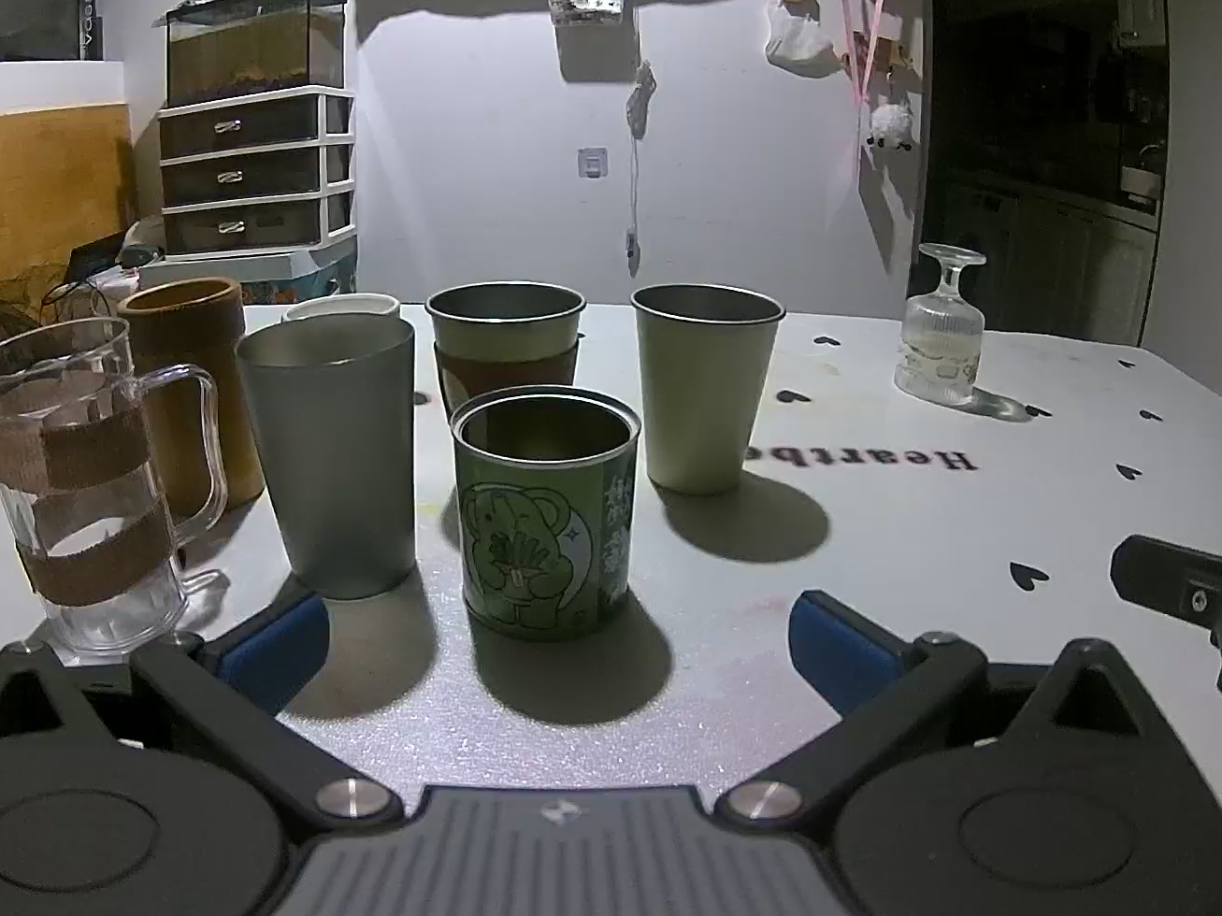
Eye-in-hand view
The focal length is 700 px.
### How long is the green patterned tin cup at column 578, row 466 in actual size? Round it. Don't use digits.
eleven centimetres

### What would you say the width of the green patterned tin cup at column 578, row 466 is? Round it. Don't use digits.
six centimetres

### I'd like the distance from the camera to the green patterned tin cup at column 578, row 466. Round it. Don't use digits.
twenty-four centimetres

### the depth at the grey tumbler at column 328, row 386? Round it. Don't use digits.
twenty-four centimetres

